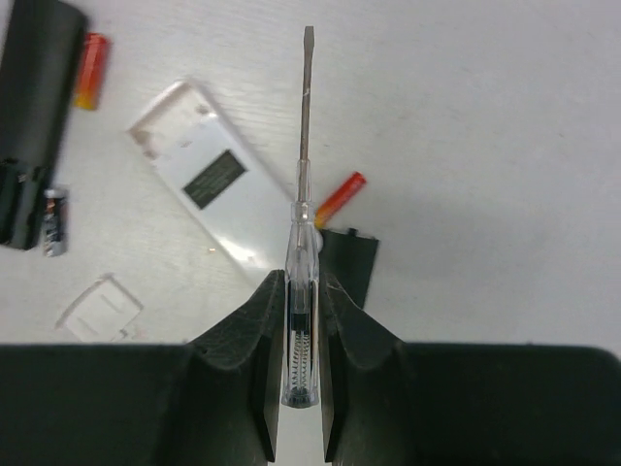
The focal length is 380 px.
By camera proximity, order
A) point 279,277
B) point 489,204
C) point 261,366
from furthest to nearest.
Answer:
1. point 489,204
2. point 279,277
3. point 261,366

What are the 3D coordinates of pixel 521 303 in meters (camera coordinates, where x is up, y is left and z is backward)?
(-0.050, -0.148, -0.264)

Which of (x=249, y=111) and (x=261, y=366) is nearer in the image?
(x=261, y=366)

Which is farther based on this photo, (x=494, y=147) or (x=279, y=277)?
(x=494, y=147)

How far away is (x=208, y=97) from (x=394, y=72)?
11.5 cm

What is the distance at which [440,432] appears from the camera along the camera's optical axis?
0.029 metres

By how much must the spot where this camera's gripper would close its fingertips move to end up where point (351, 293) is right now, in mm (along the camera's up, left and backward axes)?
(-22, -31, -102)

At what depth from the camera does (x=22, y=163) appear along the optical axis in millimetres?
224

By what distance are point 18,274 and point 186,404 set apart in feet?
0.910

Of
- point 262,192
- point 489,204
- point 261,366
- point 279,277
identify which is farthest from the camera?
point 489,204

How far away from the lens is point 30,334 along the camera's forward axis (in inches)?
10.02

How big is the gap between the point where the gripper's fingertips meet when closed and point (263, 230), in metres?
0.086

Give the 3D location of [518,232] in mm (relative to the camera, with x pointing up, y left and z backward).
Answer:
(-1, -141, -254)

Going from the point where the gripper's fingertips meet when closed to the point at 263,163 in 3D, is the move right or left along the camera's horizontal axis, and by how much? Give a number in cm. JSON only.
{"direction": "left", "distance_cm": 2.5}

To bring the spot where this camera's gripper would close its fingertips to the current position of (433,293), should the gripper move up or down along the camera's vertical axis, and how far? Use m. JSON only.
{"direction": "down", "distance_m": 0.023}

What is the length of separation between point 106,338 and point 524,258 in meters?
0.288

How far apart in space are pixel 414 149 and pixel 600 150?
12.3cm

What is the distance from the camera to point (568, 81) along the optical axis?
0.238 meters

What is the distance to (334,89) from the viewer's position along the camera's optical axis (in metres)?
0.234

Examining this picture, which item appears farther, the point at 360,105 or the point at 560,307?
the point at 560,307

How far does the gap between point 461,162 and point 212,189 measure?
157 mm

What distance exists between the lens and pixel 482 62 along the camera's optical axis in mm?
234

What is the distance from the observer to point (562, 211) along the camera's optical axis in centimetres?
25.3

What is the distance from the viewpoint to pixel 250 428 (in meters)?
0.060

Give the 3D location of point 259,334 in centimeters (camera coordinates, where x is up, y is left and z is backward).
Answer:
(-2.3, 1.1, -8.4)

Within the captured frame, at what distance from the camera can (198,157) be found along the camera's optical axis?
0.220 metres

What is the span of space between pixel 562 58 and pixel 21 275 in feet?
1.220
